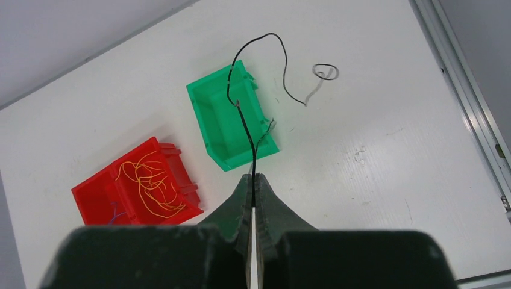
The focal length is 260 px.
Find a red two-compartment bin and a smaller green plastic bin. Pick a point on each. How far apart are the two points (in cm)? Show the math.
Red two-compartment bin: pixel (141, 192), depth ~ 56.0 cm
Smaller green plastic bin: pixel (224, 135), depth ~ 55.8 cm
Gap in the image plane ~ 21.9 cm
Depth gap = 56.0 - 55.8 = 0.2 cm
Straight-line distance = sqrt(gap in the image plane**2 + depth gap**2) = sqrt(21.9**2 + 0.2**2) = 21.9 cm
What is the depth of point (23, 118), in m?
0.723
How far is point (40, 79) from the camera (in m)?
0.694
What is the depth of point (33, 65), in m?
0.647
